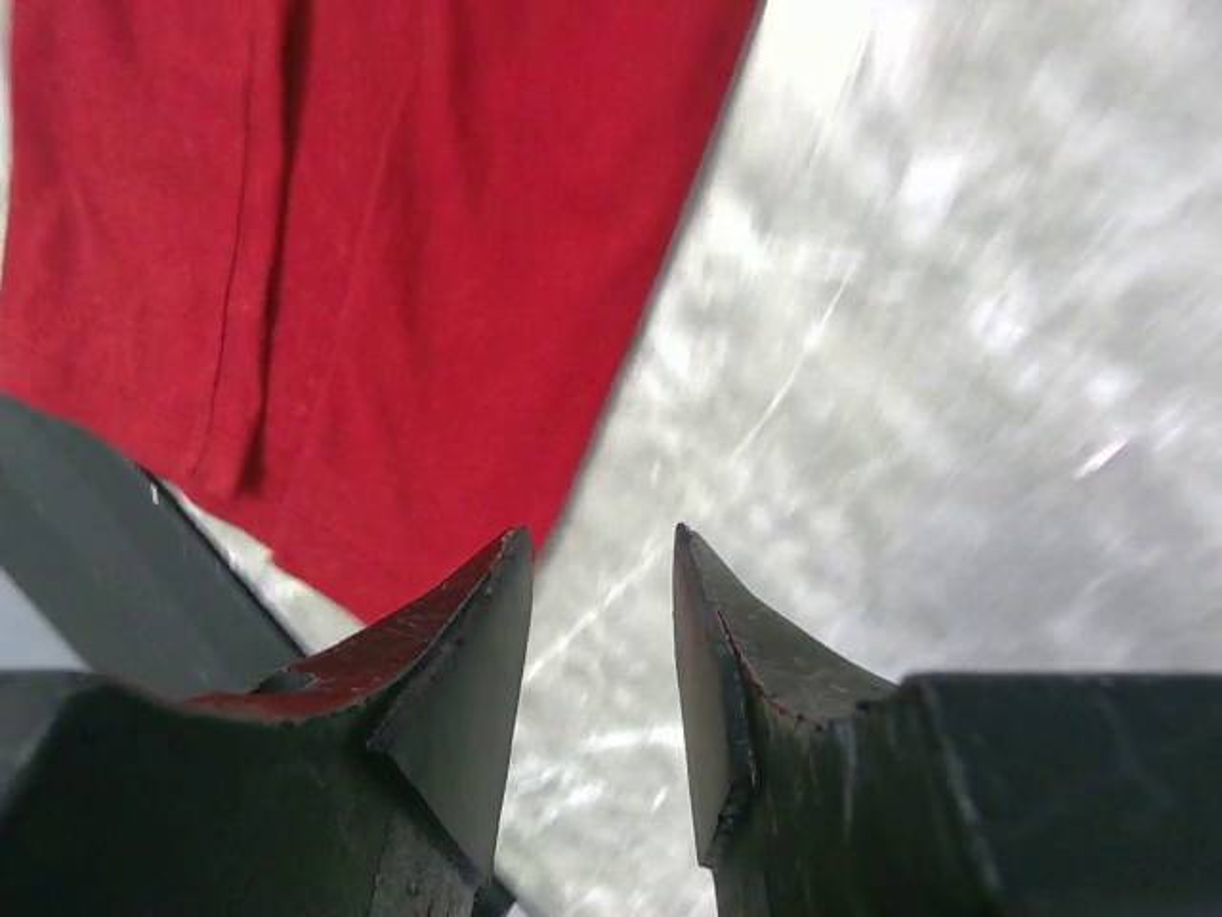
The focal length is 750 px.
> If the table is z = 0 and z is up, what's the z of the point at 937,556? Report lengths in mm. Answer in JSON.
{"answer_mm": 0}
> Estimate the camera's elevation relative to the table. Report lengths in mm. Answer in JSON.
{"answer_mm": 223}
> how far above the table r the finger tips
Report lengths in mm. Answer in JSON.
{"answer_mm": 94}
